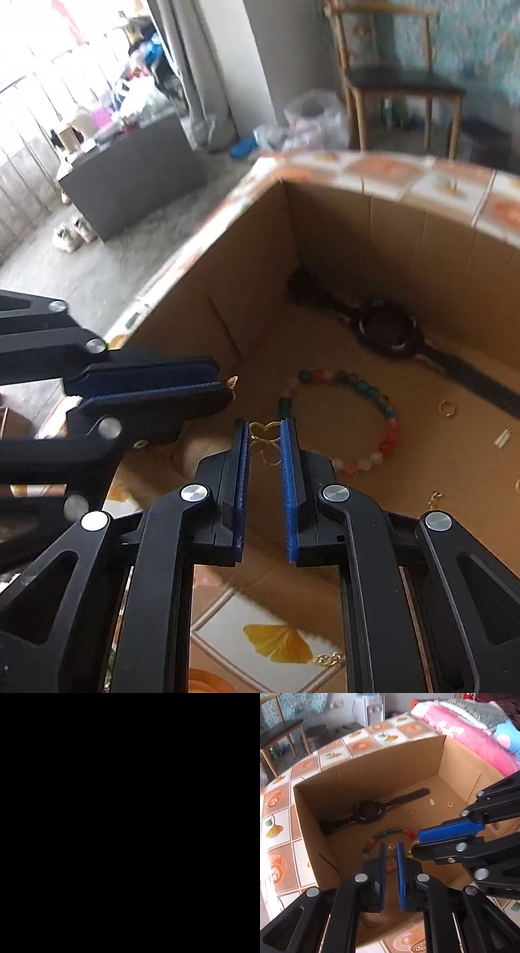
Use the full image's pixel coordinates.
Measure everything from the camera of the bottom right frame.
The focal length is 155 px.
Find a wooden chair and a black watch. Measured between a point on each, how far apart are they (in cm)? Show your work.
Wooden chair: at (272, 734), depth ≈ 74.3 cm
Black watch: at (368, 813), depth ≈ 27.2 cm
Offset across the image ≈ 92.9 cm
Depth offset = 74.3 − 27.2 = 47.1 cm
Total distance = √(offset across the image² + depth offset²) = √(92.9² + 47.1²) = 104.2 cm
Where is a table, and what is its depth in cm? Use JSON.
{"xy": [272, 832], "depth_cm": 26.0}
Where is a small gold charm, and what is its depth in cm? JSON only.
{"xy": [392, 851], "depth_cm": 24.5}
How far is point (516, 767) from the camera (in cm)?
33.9
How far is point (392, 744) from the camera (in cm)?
43.4
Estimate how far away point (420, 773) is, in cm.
31.6
